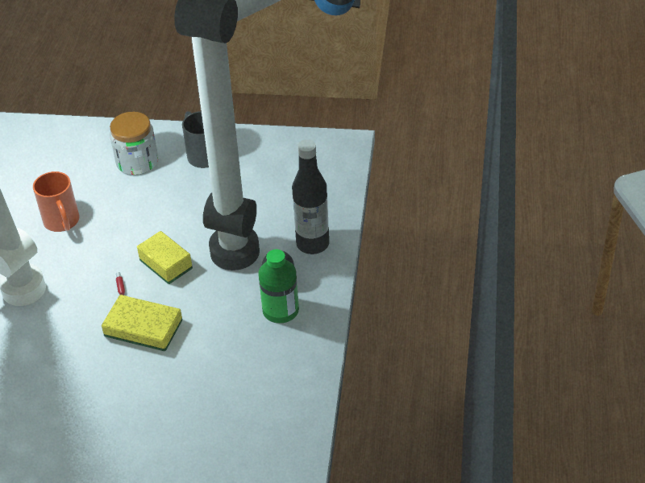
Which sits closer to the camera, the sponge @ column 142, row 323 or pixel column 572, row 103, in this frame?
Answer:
The sponge @ column 142, row 323
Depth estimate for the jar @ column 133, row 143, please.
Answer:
Approximately 2.23 meters
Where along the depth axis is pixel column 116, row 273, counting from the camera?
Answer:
Approximately 2.10 meters
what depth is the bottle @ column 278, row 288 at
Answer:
Approximately 1.95 meters
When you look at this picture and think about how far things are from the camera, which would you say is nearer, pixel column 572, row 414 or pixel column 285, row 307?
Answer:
Pixel column 285, row 307
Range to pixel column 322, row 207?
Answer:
Approximately 2.05 meters
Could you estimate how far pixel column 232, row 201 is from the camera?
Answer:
Approximately 2.01 meters
